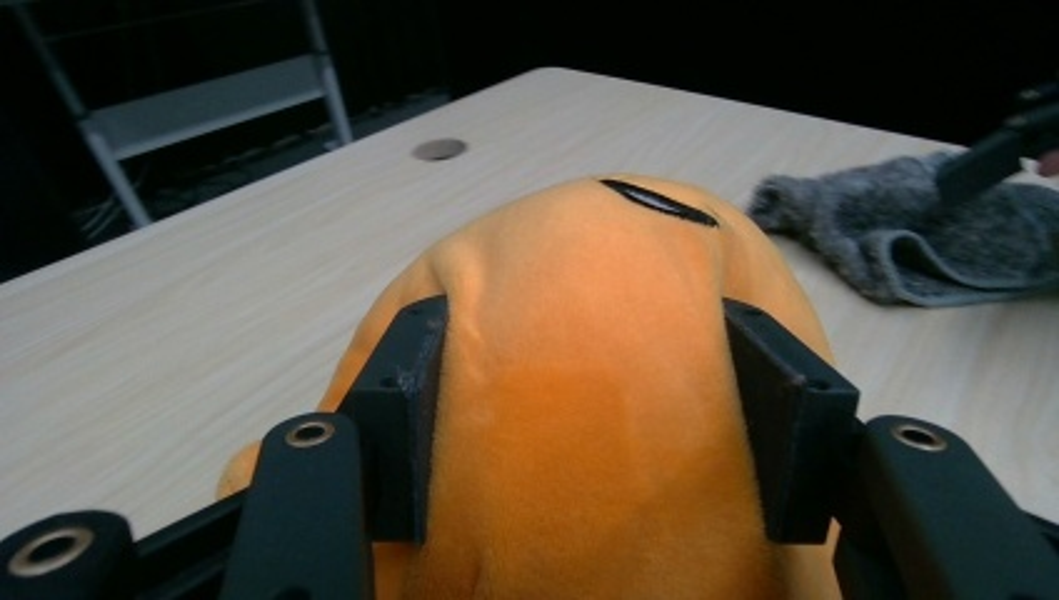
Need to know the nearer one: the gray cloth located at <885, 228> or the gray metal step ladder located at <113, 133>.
The gray cloth
